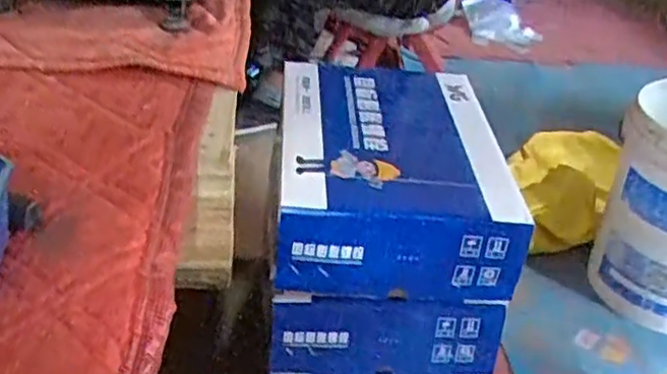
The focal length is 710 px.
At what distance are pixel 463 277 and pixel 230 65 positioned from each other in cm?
37.6

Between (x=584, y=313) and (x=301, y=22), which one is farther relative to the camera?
(x=301, y=22)

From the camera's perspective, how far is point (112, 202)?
1.944 feet

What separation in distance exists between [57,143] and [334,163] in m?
0.327

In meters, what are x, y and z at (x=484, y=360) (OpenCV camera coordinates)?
(0.194, 0.223, 0.911)

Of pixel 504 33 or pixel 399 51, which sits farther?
pixel 504 33

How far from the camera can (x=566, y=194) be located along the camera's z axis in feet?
4.392

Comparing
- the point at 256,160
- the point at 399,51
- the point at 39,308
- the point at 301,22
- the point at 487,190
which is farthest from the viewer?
the point at 399,51

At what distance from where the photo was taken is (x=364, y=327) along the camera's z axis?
877 millimetres

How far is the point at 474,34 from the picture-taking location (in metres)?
2.562

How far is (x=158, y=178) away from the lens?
0.632m

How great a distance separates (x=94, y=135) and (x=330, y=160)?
0.292m

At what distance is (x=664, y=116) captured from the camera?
4.626 ft

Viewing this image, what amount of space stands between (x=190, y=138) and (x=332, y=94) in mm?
341

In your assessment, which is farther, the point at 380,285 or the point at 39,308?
the point at 380,285

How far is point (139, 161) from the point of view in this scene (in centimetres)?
64.1

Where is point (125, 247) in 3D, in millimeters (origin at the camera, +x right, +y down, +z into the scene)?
(-160, 46, 545)

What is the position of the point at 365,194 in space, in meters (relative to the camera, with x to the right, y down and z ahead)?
(0.036, 0.009, 0.792)

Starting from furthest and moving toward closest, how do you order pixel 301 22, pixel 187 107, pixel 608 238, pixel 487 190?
1. pixel 301 22
2. pixel 608 238
3. pixel 487 190
4. pixel 187 107

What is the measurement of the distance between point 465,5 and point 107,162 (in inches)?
84.31

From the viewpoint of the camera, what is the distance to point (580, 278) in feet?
4.359

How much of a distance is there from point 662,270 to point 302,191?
0.703 m

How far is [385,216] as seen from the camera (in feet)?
2.599
